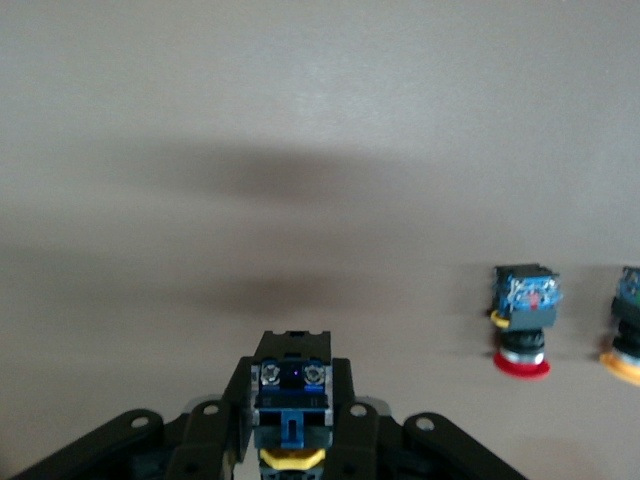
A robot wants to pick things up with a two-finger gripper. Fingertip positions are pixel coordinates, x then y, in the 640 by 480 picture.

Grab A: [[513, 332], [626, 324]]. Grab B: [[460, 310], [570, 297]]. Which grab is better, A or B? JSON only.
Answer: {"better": "B", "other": "finger_hits_object"}

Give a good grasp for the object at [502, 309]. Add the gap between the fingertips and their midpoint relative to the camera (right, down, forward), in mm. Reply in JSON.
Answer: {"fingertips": [[457, 313], [571, 302]], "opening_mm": 85, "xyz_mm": [143, 49, 286]}

